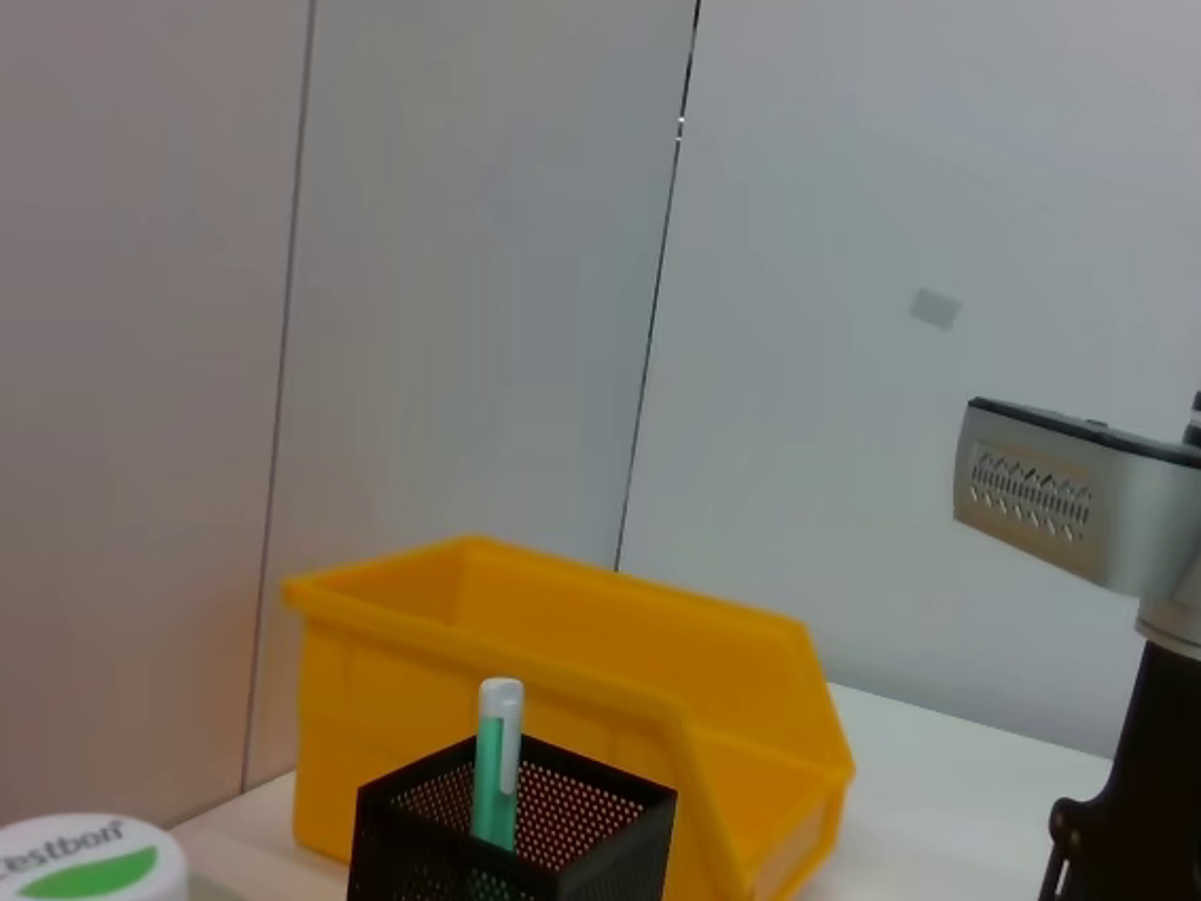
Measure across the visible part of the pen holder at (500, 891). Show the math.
Actual size ≈ 9.5 cm
Edge pixels: (352, 868), (664, 868)
Apparent size = 664 − 352 = 312 px
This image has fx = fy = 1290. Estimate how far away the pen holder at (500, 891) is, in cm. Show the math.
Distance from the camera = focal length × actual size / apparent size = 1290 × 9.5 / 312 = 39.3 cm
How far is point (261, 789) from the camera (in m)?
0.62
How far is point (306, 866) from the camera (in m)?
0.55
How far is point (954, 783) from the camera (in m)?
0.74
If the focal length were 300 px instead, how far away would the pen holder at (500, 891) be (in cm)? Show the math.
Distance from the camera = focal length × actual size / apparent size = 300 × 9.5 / 312 = 9.1 cm
